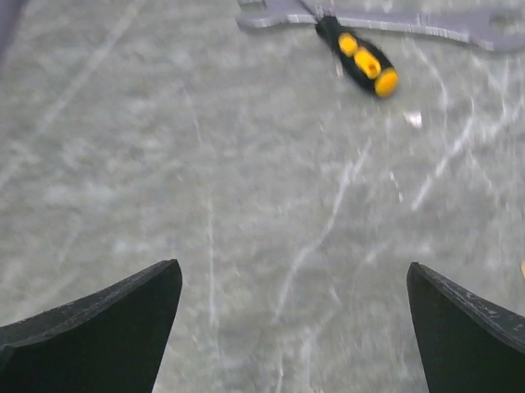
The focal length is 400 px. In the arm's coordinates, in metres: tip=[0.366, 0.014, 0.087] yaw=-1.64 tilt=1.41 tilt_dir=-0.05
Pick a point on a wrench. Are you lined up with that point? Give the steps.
Wrench: at (463, 27)
Where the gripper would land if lowered vertically: (309, 325)
Error right in the image ≈ 0.114 m
Error up in the image ≈ 0.218 m
Image right, in the arm's axes = (cos(yaw), sin(yaw)) = (cos(-1.64), sin(-1.64)) = (-0.069, -0.998)
Image up, in the arm's axes = (-sin(yaw), cos(yaw)) = (0.998, -0.069)
Move = error right · image right + error up · image up = 0.114 · (-0.069, -0.998) + 0.218 · (0.998, -0.069) = (0.210, -0.129) m
Goal = tip + move = (0.366, 0.014) + (0.210, -0.129) = (0.576, -0.115) m
Length of the move = √(0.210² + (-0.129)²) = 0.246 m
Lined up (within 0.02 m)? 0.246 ≥ 0.02, so no
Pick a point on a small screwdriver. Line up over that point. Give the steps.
Small screwdriver: at (368, 67)
Where the gripper would land if lowered vertically: (309, 325)
Error right in the image ≈ 0.039 m
Error up in the image ≈ 0.163 m
Image right, in the arm's axes = (cos(yaw), sin(yaw)) = (cos(-1.64), sin(-1.64)) = (-0.069, -0.998)
Image up, in the arm's axes = (-sin(yaw), cos(yaw)) = (0.998, -0.069)
Move = error right · image right + error up · image up = 0.039 · (-0.069, -0.998) + 0.163 · (0.998, -0.069) = (0.160, -0.050) m
Goal = tip + move = (0.366, 0.014) + (0.160, -0.050) = (0.526, -0.036) m
Length of the move = √(0.160² + (-0.050)²) = 0.168 m
Lined up to begin with (within 0.02 m)? 0.168 ≥ 0.02, so no
